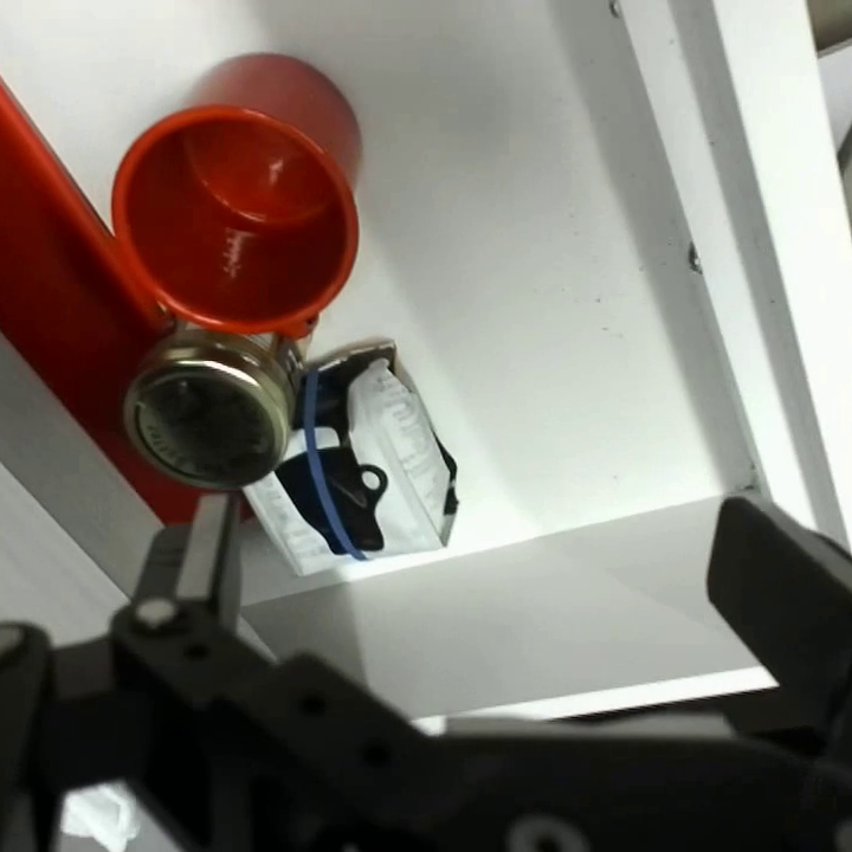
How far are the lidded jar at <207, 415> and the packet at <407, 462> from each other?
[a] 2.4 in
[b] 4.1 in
b

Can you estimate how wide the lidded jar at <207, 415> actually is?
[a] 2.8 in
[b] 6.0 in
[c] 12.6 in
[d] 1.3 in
a

